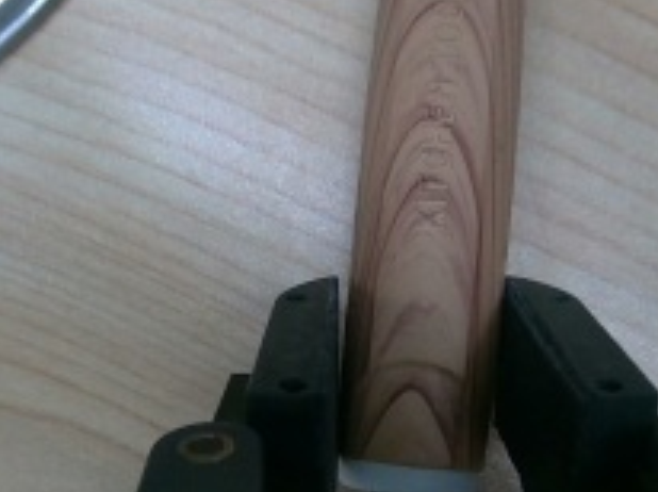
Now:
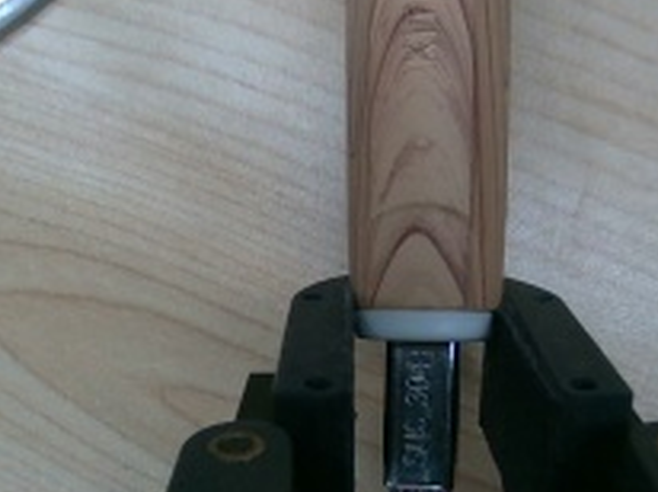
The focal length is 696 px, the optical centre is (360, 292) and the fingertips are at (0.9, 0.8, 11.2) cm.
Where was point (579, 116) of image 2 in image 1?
[545, 236]
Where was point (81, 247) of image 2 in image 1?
out of view
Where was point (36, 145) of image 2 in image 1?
out of view
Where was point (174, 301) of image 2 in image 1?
[98, 414]
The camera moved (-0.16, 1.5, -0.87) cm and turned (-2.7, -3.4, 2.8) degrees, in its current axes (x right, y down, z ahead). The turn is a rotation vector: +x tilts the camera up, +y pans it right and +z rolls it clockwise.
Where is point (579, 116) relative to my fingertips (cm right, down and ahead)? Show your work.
Same point in image 1: (545, 236)
Lens distortion: small
With the camera's turn undone = (545, 236) rotated by (2.7, 3.4, -2.8) degrees = (587, 191)
Shift in y = 191 - 116 = 75 px
Pixels from centre = 191 - 292 = -101 px
Depth = (focal length * move down - pixels from centre * move ahead) / shift = (696 * 1.5 - (-101) * (-0.87)) / 75 = (1044 - 87.87) / 75 = 956.13 / 75 = 12.7 cm
Right of the camera = (x - centre x) * depth / focal length = (579 - 360) * 12.7 / 696 = 4.0 cm
Down from the camera = (y - centre y) * depth / focal length = (116 - 292) * 12.7 / 696 = -3.2 cm
Offset = (right, down, depth) - fingertips = (4.0, -3.2, 12.7) - (0.9, 0.8, 11.2) = (3.1, -4.0, 1.5) cm
Between the fingers? no
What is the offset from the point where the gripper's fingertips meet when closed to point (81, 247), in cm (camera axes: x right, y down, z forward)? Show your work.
Same point in image 1: out of view, so can't triangulate
Depth by eye: about 12.7 cm
Right of the camera = (x - centre x) * depth / focal length = (81 - 360) * 12.7 / 696 = -5.1 cm
Down from the camera = (y - centre y) * depth / focal length = (247 - 292) * 12.7 / 696 = -0.8 cm
Offset = (right, down, depth) - fingertips = (-5.1, -0.8, 12.7) - (0.9, 0.8, 11.2) = (-6.0, -1.6, 1.5) cm
Between the fingers? no
